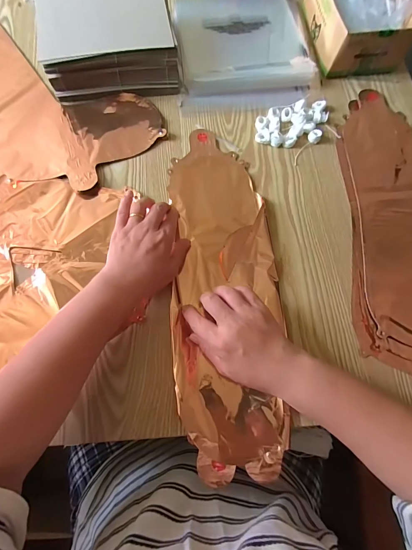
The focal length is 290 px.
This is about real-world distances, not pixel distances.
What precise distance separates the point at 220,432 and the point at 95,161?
40.2 centimetres

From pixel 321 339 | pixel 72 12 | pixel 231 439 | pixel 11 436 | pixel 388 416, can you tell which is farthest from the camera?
pixel 72 12

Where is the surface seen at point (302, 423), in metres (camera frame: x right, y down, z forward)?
(0.109, 0.169, 0.338)

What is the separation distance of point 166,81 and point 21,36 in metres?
0.296

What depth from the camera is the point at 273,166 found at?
45.0cm

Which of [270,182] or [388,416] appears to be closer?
[388,416]

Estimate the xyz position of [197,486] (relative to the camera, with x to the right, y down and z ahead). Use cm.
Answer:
(-1.0, 24.0, 33.0)

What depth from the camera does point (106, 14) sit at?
16.98 inches

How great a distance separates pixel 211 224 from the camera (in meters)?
0.413

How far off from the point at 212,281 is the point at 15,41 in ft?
1.842

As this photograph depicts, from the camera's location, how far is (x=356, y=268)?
40.6 centimetres

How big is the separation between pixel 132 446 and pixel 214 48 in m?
0.695

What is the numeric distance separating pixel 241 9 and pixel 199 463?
740 mm

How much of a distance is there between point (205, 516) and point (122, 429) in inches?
4.72

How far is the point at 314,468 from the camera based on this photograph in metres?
0.505

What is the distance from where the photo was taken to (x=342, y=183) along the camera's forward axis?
1.464ft

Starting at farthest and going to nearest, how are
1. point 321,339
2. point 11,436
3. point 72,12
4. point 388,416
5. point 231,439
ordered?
1. point 72,12
2. point 321,339
3. point 231,439
4. point 388,416
5. point 11,436

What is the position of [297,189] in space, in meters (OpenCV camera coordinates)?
(0.135, -0.126, 0.439)

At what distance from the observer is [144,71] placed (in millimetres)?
445

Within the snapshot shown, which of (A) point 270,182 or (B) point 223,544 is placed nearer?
(B) point 223,544

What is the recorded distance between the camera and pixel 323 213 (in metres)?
0.431

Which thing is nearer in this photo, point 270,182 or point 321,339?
point 321,339

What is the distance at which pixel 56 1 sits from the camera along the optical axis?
1.425 feet
